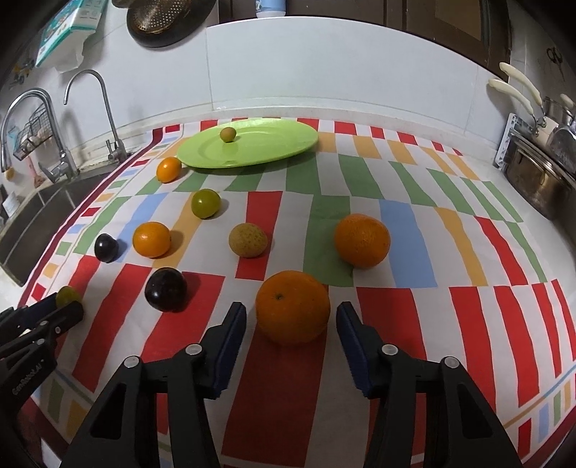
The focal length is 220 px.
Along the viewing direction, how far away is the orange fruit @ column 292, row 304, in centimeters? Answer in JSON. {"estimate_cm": 10.5}
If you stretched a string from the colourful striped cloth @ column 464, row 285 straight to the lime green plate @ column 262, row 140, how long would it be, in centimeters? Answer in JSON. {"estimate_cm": 33.6}
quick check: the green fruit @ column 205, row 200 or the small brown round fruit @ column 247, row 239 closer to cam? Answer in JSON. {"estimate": "small brown round fruit"}
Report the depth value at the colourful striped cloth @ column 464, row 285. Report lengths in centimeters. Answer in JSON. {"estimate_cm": 14.2}
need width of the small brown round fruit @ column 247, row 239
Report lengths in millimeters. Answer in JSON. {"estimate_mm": 27}
